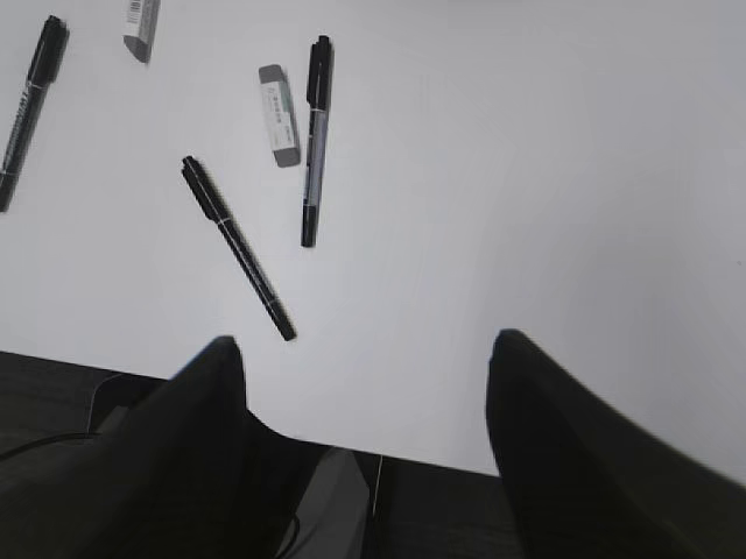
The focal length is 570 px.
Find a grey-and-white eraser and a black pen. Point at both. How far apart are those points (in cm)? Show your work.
Grey-and-white eraser: at (275, 92), depth ≈ 37.3 cm
Black pen: at (192, 171), depth ≈ 37.7 cm
Offset across the image ≈ 7.5 cm
Depth offset = 37.7 − 37.3 = 0.4 cm
Straight-line distance = √(offset across the image² + depth offset²) = √(7.5² + 0.4²) = 7.5 cm
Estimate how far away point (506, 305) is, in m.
0.37
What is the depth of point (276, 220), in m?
0.38
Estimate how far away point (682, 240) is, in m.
0.36
